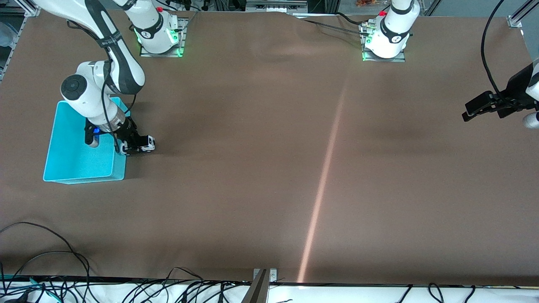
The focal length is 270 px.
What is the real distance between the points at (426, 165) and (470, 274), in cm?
40.4
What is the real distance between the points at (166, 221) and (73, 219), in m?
0.35
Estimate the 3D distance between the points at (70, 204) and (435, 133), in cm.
146.2
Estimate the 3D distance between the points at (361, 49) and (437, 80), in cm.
35.4
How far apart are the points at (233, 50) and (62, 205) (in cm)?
93.4
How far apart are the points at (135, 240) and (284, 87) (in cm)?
84.0
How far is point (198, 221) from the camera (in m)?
1.02
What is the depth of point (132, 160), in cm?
109.4
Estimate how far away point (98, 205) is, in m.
1.03
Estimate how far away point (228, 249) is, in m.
0.99
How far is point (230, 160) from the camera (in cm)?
109.5
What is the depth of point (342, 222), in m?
1.02
